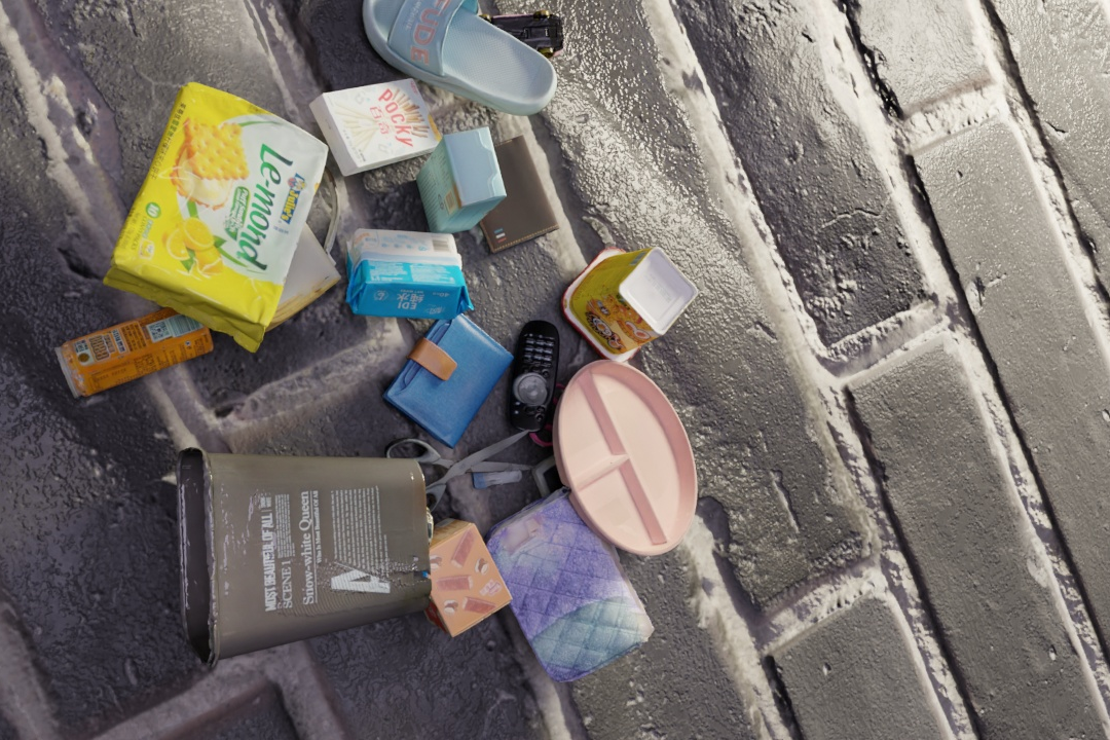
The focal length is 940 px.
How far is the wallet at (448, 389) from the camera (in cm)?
106.8
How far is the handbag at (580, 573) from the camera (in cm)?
105.9
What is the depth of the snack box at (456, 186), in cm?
101.5
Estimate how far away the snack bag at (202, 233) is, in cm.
92.6
